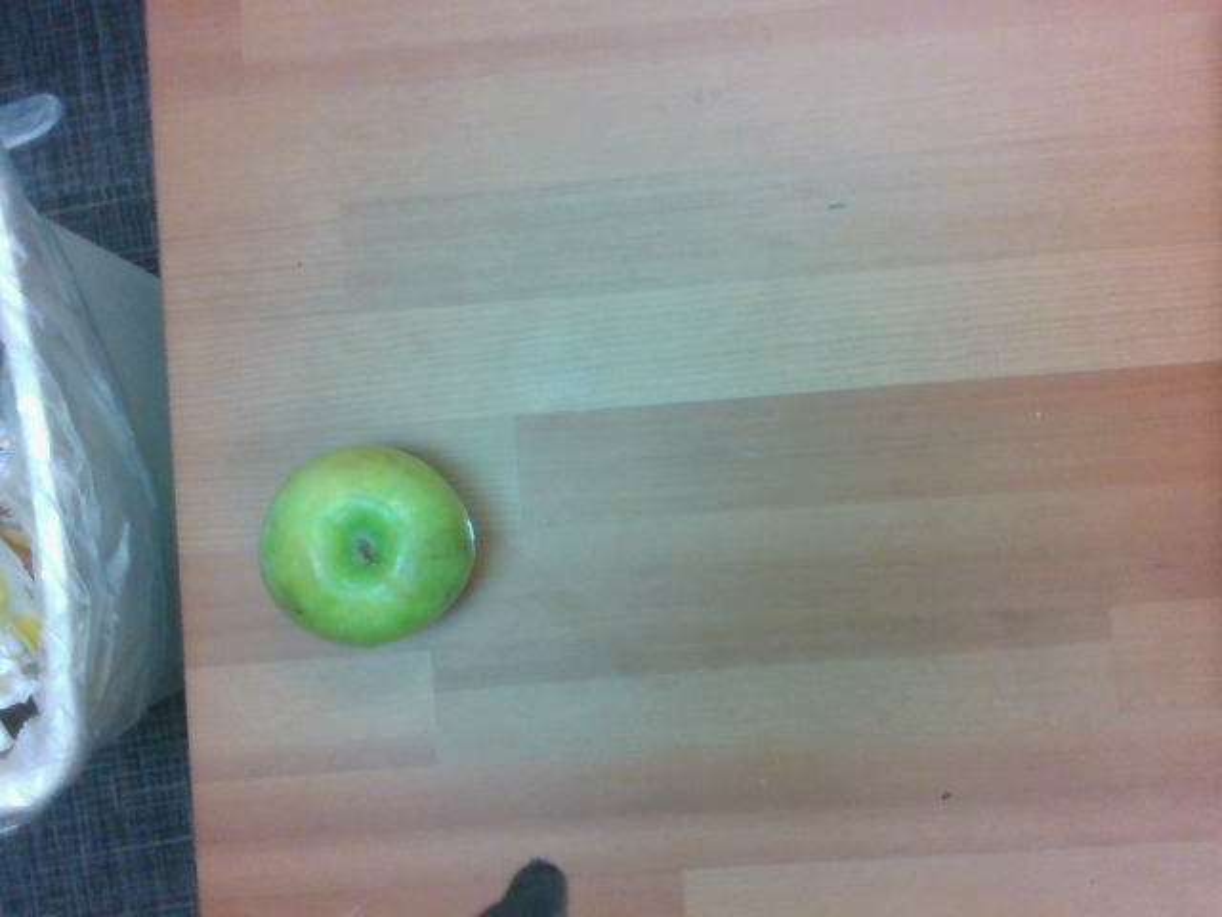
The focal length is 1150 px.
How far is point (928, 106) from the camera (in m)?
0.44
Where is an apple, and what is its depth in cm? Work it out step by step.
Location: (367, 549)
Edges: (292, 618), (437, 473)
Size in pixels = √((437 − 292)² + (618 − 473)²) = 205 px
Real size ≈ 7.3 cm
Distance = focal length × real size / size in pixels = 1150 × 7.3 / 205 = 41.0 cm
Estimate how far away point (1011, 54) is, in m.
0.44
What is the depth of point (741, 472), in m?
0.44
